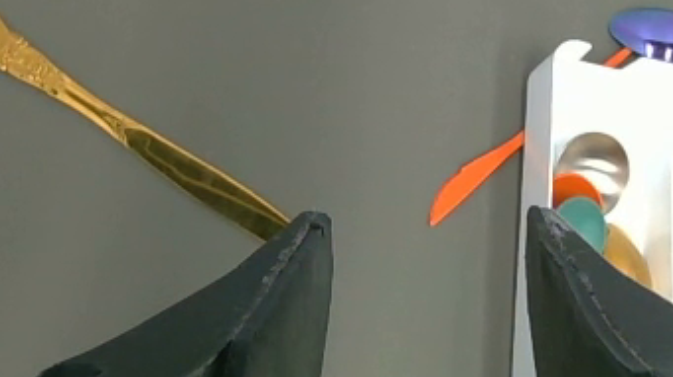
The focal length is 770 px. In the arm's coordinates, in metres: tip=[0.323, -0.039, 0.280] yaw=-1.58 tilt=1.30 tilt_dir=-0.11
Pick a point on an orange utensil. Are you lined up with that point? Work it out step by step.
Orange utensil: pixel (482, 166)
Where the gripper would land if it went straight down: (261, 369)
Error right in the image ≈ 0.117 m
Error up in the image ≈ 0.117 m
Image right, in the arm's axes = (cos(yaw), sin(yaw)) = (cos(-1.58), sin(-1.58)) = (-0.009, -1.000)
Image up, in the arm's axes = (-sin(yaw), cos(yaw)) = (1.000, -0.009)
Move = error right × image right + error up × image up = 0.117 × (-0.009, -1.000) + 0.117 × (1.000, -0.009) = (0.116, -0.118) m
New position = tip + move = (0.323, -0.039) + (0.116, -0.118) = (0.439, -0.157) m
Length of the move = √(0.116² + (-0.118)²) = 0.165 m
Lined up (within 0.02 m)? 0.165 ≥ 0.02, so no
